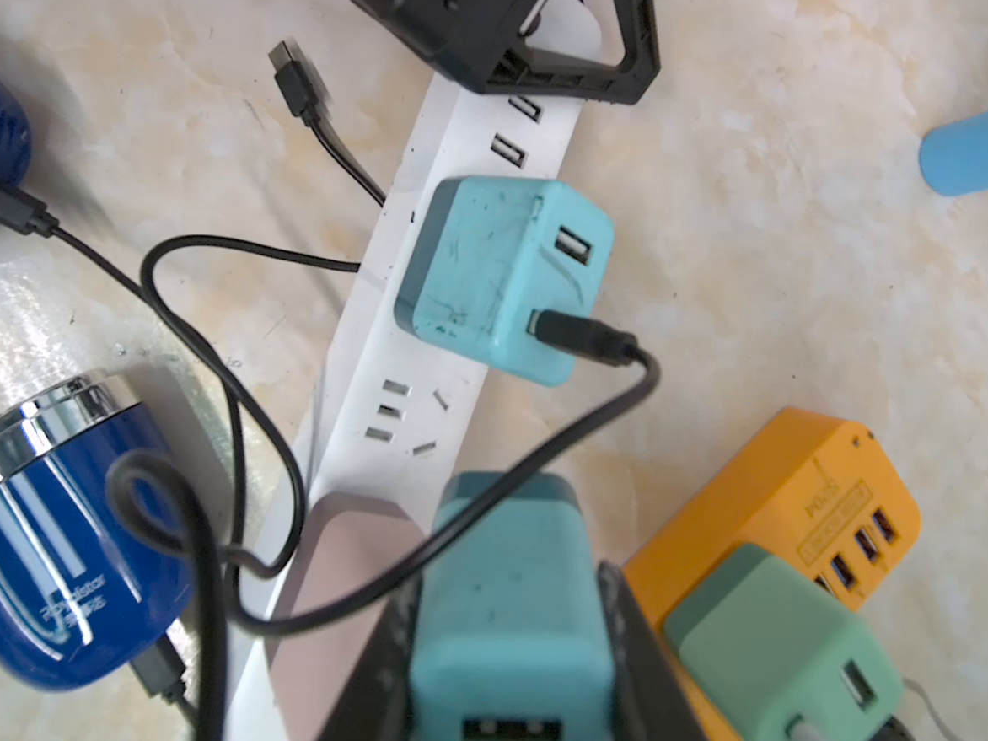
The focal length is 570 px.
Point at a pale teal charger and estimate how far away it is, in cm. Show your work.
Pixel: (493, 275)
Edge pixels: (474, 360), (538, 180)
Size in the image = √((538 − 474)² + (360 − 180)²) = 191 px
Physical size ≈ 4.3 cm
Depth = focal length × physical size / size in the image = 570 × 4.3 / 191 = 12.8 cm
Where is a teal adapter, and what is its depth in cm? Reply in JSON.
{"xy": [511, 686], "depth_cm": 6.8}
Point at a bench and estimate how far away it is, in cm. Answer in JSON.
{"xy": [765, 238], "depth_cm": 23.2}
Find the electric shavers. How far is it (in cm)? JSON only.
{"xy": [45, 546], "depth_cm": 14.0}
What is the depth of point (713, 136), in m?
0.229
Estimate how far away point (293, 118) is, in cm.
19.2
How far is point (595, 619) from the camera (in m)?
0.073
